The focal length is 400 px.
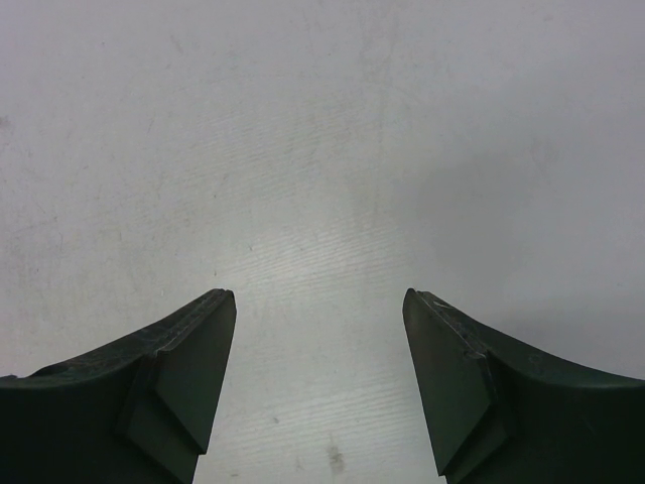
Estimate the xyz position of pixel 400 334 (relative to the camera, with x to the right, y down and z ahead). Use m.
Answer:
(0.060, 0.070, 0.298)

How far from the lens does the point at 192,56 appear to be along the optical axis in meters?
0.365

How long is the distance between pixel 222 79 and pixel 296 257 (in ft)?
0.580

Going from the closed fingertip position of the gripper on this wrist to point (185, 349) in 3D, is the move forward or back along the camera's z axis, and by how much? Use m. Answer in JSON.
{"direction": "back", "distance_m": 0.051}

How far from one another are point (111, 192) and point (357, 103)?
0.787 feet

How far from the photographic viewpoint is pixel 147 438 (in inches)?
3.03

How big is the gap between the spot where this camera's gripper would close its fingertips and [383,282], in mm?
164

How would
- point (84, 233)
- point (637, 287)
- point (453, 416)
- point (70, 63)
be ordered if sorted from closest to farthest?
1. point (453, 416)
2. point (637, 287)
3. point (84, 233)
4. point (70, 63)

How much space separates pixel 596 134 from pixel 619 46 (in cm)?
6.8

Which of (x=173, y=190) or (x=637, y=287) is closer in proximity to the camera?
(x=637, y=287)

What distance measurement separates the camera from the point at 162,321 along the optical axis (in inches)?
4.15

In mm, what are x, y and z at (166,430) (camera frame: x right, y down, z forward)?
(-34, 42, 87)

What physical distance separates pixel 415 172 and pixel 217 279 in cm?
18.5

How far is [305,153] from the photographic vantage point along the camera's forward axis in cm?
33.0

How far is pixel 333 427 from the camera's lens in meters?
0.302

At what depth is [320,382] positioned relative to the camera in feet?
1.008

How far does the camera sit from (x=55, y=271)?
14.72 inches

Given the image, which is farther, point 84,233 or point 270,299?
point 84,233

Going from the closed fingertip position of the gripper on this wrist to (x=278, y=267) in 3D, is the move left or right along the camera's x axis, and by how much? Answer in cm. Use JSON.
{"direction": "left", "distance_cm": 3.1}

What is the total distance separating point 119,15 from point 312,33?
205mm

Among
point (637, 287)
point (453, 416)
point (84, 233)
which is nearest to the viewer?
point (453, 416)

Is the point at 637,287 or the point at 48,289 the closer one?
the point at 637,287

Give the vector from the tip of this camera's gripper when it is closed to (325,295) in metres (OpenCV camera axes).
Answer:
(0.007, 0.025, 0.165)

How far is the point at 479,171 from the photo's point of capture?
0.977 ft

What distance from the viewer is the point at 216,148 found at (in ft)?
1.147

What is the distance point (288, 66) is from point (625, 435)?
349 mm

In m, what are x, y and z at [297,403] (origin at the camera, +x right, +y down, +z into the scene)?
(-0.018, 0.128, 0.310)
